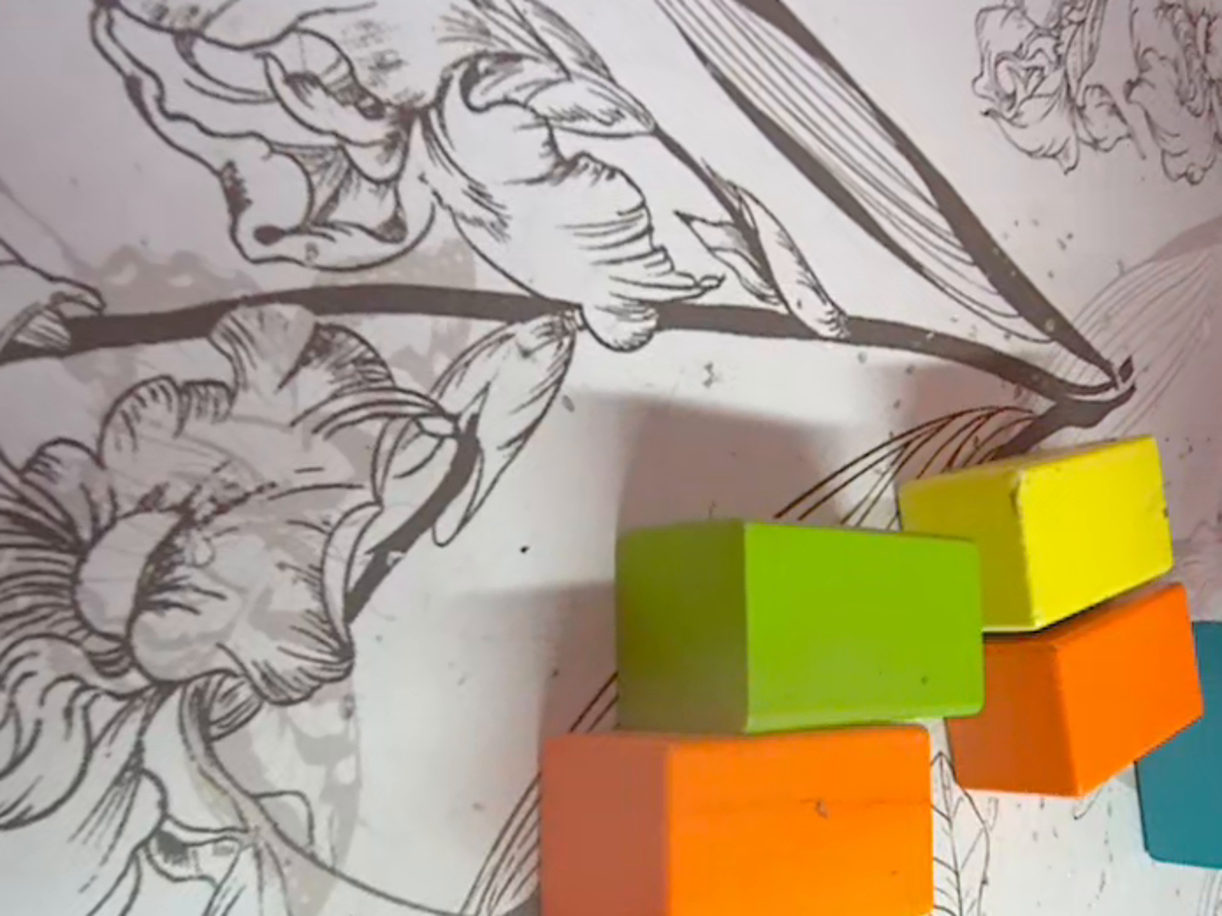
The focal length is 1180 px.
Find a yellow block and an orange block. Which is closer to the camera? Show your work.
Yellow block: at (1068, 512), depth ~ 23.9 cm
Orange block: at (728, 850), depth ~ 16.7 cm
Comparison: 16.7 < 23.9
Answer: orange block
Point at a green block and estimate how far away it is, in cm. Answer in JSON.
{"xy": [776, 623], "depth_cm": 17.6}
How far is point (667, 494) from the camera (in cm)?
20.3
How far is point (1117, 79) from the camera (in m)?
0.331
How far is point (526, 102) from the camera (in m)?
0.188
